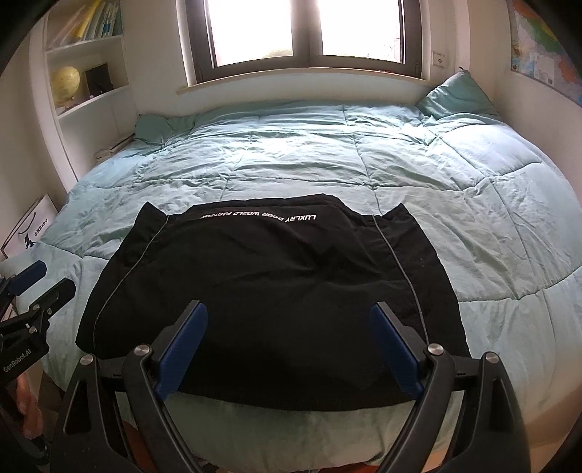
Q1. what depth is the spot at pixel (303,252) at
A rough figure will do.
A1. It's 275 mm away.

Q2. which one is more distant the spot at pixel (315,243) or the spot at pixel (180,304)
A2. The spot at pixel (315,243) is further.

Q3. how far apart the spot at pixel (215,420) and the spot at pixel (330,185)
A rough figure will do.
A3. ~494 mm

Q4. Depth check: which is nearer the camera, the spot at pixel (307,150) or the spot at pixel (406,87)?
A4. The spot at pixel (307,150), I think.

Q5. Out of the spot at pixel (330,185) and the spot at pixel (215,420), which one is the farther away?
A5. The spot at pixel (330,185).

